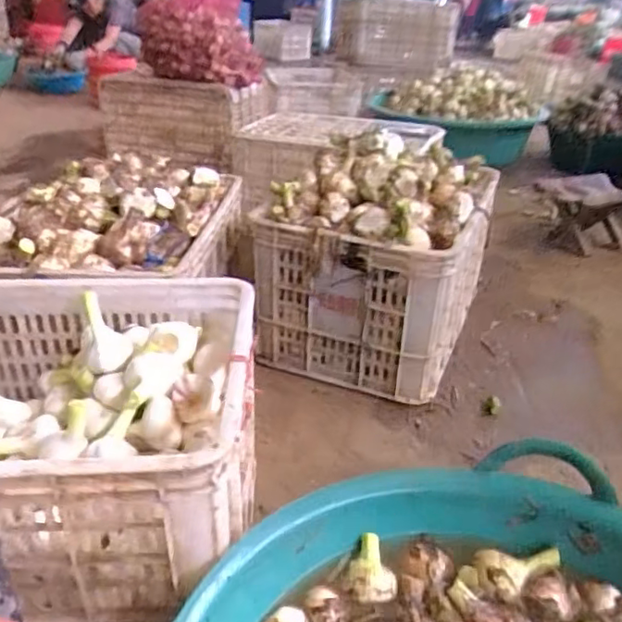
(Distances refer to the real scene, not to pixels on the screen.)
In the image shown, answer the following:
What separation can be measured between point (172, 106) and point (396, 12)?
112.6 cm

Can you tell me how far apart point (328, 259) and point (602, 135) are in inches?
67.30

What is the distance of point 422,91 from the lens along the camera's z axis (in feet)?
7.717

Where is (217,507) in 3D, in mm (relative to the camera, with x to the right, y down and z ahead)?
(-80, 167, 509)

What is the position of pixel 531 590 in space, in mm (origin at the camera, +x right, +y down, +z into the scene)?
(210, 267, 570)

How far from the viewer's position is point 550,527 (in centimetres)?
60.6

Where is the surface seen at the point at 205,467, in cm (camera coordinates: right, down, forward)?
(-8.4, 12.5, 47.7)

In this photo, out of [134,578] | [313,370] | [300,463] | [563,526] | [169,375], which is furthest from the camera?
[313,370]

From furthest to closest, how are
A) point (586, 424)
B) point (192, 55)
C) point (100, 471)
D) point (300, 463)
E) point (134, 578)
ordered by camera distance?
point (192, 55)
point (586, 424)
point (300, 463)
point (134, 578)
point (100, 471)

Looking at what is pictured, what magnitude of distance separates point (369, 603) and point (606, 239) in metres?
1.426

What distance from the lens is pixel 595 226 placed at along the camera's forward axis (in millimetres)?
1662

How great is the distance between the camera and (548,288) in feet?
4.845

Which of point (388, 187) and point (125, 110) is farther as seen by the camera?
point (125, 110)

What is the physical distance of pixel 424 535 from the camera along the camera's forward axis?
0.628m

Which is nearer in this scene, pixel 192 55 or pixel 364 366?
pixel 364 366

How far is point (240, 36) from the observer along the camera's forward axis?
79.49 inches

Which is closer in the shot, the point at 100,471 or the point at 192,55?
the point at 100,471

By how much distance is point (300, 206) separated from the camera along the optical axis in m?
0.981

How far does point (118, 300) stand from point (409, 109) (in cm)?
191.3

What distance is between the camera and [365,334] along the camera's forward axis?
1.000m

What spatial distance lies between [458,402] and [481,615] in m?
0.513

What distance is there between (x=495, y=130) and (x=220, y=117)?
0.995m

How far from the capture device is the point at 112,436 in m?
0.635
